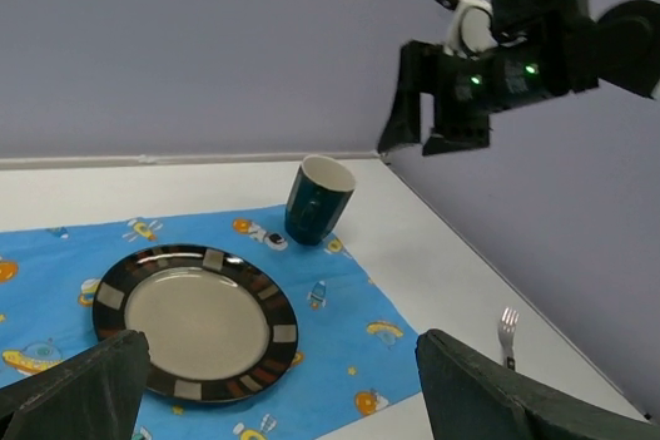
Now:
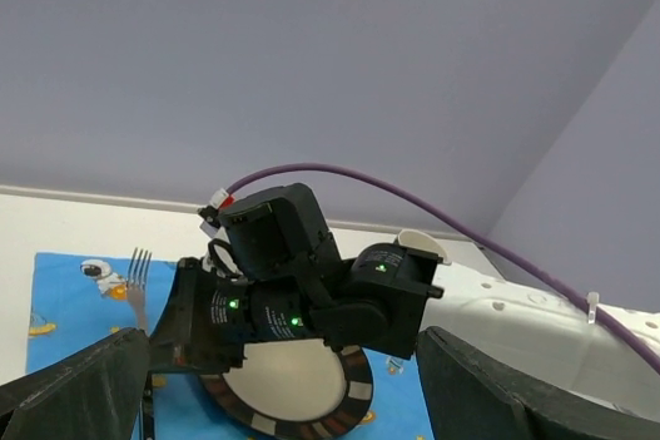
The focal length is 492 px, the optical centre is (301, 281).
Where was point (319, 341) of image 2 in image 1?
[237, 287]
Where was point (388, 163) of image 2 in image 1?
[282, 84]
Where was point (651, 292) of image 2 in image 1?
[549, 188]
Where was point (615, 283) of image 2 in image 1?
[516, 184]
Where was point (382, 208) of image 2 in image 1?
[282, 135]
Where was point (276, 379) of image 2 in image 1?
[194, 338]
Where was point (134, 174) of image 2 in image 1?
out of view
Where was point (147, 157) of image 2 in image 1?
out of view
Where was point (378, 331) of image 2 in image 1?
moved
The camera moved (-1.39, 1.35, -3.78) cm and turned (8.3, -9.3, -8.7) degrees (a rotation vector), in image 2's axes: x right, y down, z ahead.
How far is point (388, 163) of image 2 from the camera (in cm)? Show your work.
Same point in image 1: (282, 84)
Lens distortion: small
With the camera's turn undone = (282, 84) rotated by (-8.3, 9.3, 8.7) degrees = (385, 166)
Disparity in x = 385 - 388 = -3 px, too small to triangulate
Depth ≈ 86.7 cm
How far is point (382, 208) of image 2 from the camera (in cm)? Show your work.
Same point in image 1: (282, 135)
Lens distortion: small
With the camera's turn undone = (282, 135) rotated by (-8.3, 9.3, 8.7) degrees = (378, 214)
Disparity in y = 214 - 208 = 6 px, too small to triangulate
Depth ≈ 94.2 cm
